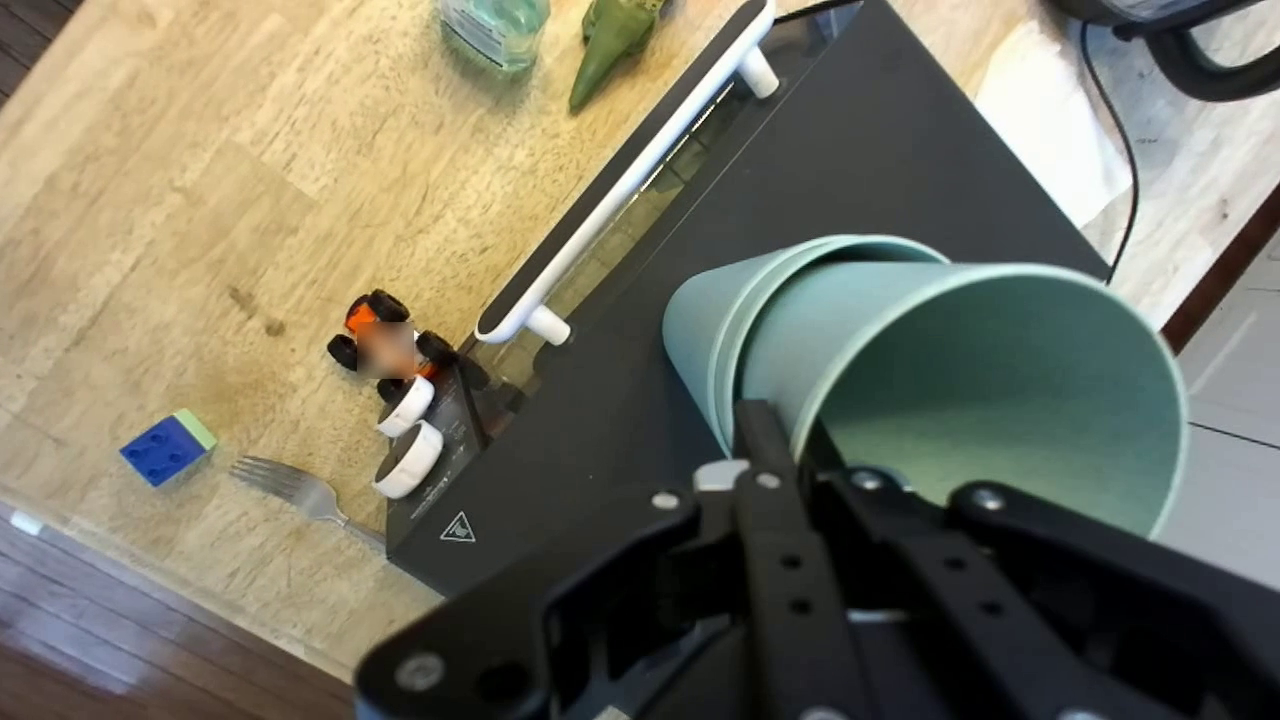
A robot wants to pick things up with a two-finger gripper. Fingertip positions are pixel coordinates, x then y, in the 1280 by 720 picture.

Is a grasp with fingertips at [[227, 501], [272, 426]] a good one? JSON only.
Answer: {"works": true}

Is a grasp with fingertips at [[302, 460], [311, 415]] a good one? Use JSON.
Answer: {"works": false, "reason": "misses"}

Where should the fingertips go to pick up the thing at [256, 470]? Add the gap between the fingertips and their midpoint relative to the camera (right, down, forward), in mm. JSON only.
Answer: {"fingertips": [[256, 502], [257, 427]], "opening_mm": 55, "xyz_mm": [-271, 70, 511]}

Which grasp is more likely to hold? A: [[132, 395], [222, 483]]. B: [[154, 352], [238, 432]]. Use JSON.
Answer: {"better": "A", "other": "misses"}

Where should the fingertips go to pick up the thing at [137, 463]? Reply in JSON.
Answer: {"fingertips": [[138, 400], [212, 482]]}

